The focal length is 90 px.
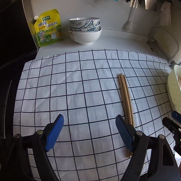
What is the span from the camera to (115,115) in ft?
0.66

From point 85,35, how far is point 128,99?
257 mm

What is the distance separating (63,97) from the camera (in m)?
0.22

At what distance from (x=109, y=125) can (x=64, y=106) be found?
0.396 feet

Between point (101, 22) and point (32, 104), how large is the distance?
459 millimetres

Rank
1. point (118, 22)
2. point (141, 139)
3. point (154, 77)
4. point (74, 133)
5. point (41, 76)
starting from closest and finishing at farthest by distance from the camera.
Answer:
point (141, 139) → point (74, 133) → point (41, 76) → point (154, 77) → point (118, 22)

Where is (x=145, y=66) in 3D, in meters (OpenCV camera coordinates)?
(0.231, -0.103, 0.297)

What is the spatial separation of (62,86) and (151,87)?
30.2cm

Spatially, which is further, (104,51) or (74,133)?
(104,51)

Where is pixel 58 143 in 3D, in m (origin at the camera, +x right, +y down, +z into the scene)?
(-0.073, 0.123, 0.161)

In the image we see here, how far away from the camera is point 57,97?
0.21m

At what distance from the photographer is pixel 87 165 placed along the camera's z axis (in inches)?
5.45

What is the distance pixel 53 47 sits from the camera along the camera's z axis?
0.33 metres

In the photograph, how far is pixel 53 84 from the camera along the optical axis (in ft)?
0.76

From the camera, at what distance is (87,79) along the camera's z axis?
0.24 m

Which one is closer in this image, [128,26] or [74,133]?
[74,133]

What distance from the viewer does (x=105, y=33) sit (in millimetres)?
378
